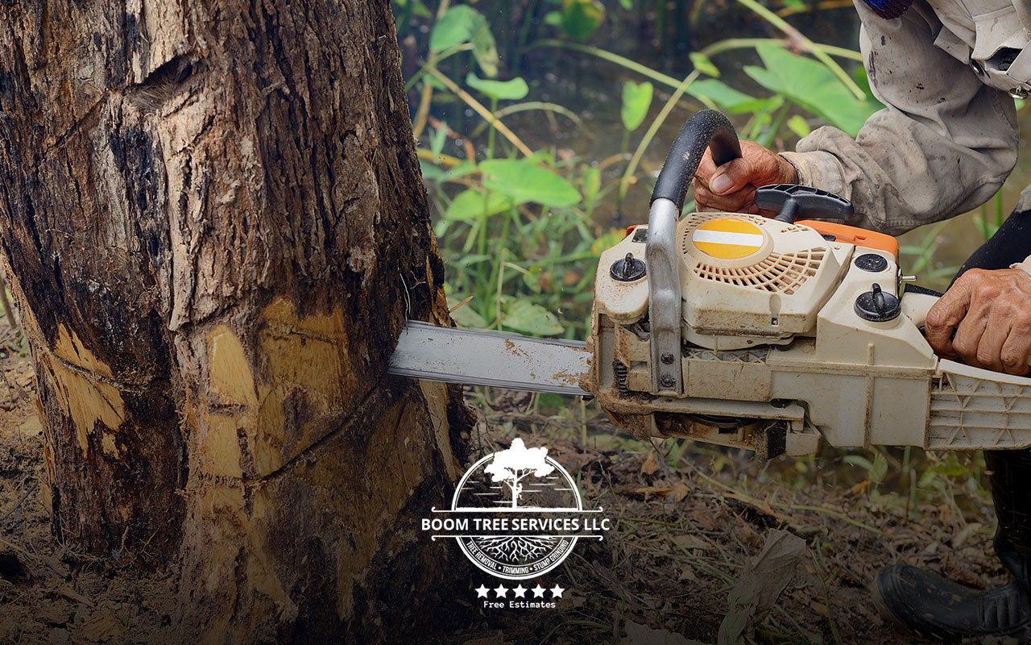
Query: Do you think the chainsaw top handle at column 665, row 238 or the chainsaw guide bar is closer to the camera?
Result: the chainsaw top handle
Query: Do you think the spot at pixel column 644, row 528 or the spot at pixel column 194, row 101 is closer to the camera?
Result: the spot at pixel column 194, row 101
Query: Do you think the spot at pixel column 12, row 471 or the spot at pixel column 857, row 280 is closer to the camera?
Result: the spot at pixel column 857, row 280
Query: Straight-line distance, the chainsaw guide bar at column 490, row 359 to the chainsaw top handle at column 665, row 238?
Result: 23.4 centimetres
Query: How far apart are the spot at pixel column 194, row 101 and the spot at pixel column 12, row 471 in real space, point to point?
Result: 53.6 centimetres
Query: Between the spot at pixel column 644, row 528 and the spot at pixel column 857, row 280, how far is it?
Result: 49.6 centimetres
